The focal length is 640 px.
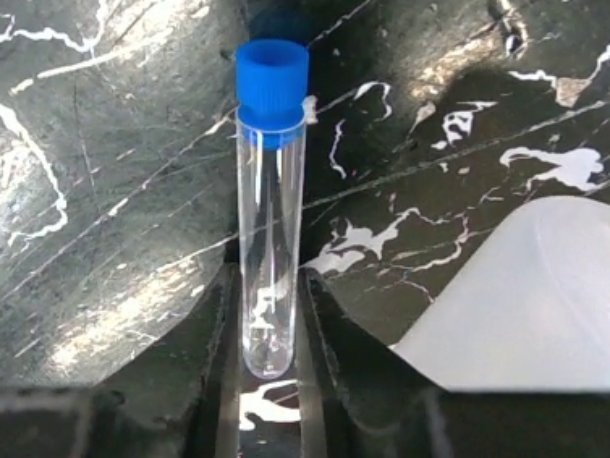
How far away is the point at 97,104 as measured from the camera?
12.1 cm

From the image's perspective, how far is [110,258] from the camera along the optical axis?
14.8 centimetres

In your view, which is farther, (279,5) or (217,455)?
(279,5)

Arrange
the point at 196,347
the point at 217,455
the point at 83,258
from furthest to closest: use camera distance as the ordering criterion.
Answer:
the point at 83,258 > the point at 196,347 > the point at 217,455

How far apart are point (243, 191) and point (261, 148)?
15 millimetres

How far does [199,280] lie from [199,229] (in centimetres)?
1.7

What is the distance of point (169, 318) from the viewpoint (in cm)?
16.2

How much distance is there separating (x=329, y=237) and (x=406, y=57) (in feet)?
0.149

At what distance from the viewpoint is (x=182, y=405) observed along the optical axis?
70mm

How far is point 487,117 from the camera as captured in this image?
4.77 inches

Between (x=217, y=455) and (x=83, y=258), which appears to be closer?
(x=217, y=455)

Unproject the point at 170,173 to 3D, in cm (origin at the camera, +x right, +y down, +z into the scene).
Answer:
(-2.8, -1.2, 13.2)

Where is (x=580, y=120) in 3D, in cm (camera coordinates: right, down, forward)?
(5.2, -2.1, 12.1)

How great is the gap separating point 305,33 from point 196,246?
5.8 centimetres

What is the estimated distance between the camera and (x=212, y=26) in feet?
0.361

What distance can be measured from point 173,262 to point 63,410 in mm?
117

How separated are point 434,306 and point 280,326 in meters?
0.037

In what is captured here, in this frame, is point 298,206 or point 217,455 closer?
point 217,455

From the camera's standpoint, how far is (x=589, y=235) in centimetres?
12.6

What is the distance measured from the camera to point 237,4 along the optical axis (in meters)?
0.107

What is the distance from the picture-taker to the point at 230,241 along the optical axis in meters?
0.144

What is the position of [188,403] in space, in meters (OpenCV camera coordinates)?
(-0.013, 0.019, 0.071)

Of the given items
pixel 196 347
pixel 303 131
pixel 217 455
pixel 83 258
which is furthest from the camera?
pixel 83 258
